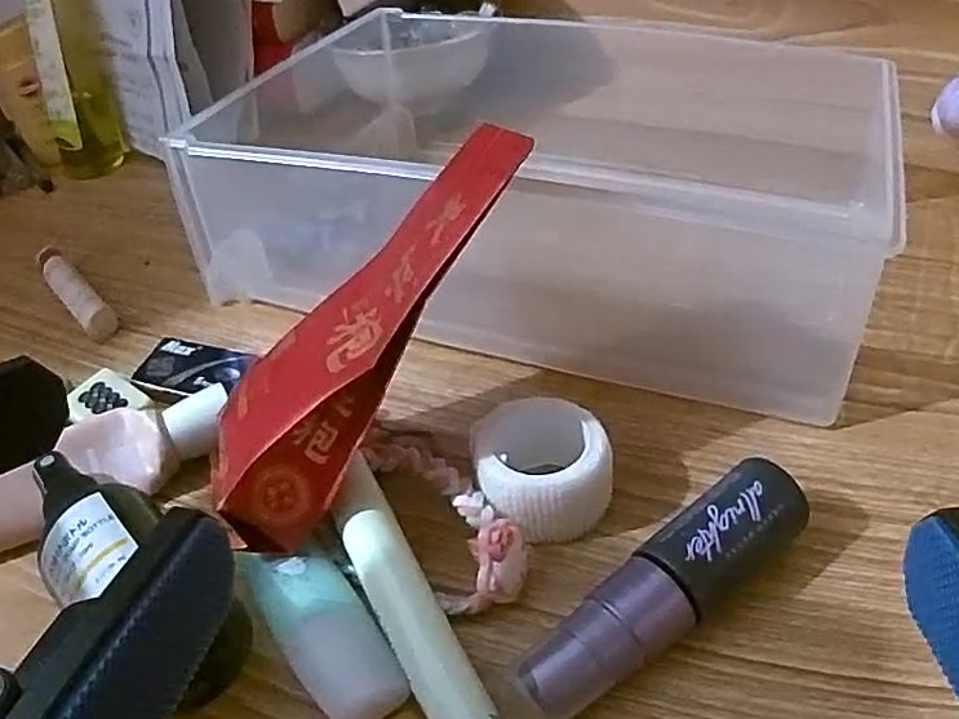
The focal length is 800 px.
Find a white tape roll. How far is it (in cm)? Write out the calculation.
Pixel: (541, 453)
Edge pixels: (534, 398), (554, 542)
Size in pixels = sqrt((554 - 534)^2 + (542 - 398)^2) = 145 px
Real size ≈ 4.2 cm
Depth = focal length * real size / size in pixels = 800 * 4.2 / 145 = 23.2 cm
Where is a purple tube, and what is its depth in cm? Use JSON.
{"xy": [648, 606], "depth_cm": 17.6}
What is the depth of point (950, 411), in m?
0.252
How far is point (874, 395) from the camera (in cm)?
26.1
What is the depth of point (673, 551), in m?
0.185
